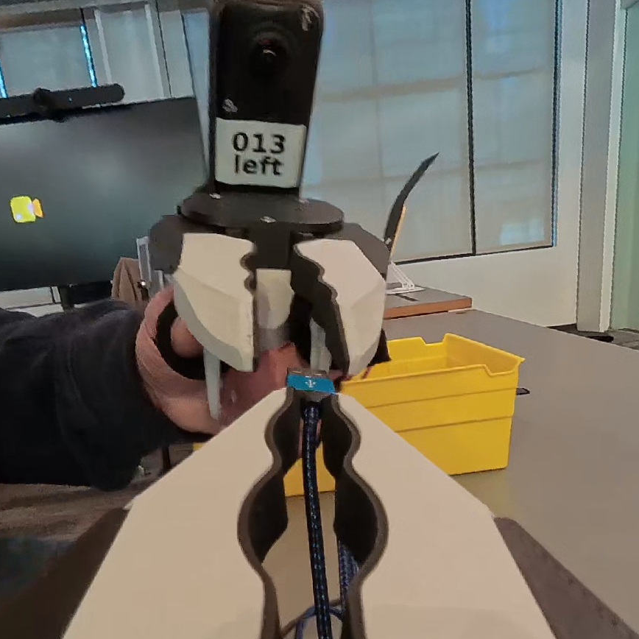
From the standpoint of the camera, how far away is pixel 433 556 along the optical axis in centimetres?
8.1

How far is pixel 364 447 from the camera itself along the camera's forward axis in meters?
0.11

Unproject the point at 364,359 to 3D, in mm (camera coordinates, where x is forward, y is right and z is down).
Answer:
(188, 14, 16)

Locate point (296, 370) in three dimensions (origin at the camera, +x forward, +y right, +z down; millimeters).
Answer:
(145, -6, 15)

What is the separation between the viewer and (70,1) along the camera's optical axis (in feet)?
15.16

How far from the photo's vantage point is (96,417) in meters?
0.35

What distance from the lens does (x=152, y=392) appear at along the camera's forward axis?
32.1 centimetres

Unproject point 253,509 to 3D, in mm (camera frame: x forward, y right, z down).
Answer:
(92, -11, 32)

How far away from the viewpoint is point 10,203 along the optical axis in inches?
149.73

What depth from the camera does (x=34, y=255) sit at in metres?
3.84

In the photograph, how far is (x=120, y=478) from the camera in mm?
378

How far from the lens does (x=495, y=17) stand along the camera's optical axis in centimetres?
548.0
